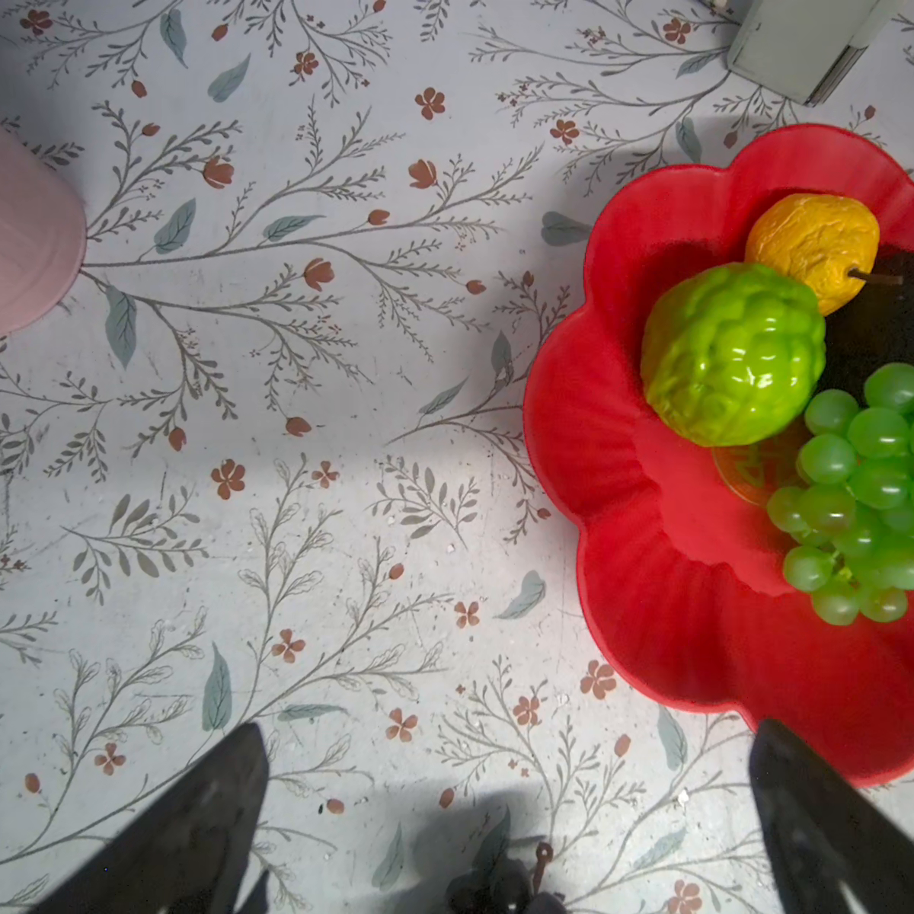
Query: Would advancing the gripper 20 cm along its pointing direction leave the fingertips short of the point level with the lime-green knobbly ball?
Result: no
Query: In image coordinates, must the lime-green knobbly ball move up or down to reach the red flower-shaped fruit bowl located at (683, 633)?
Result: down
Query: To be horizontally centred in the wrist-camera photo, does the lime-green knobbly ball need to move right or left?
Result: left
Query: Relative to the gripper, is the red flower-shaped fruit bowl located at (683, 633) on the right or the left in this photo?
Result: right
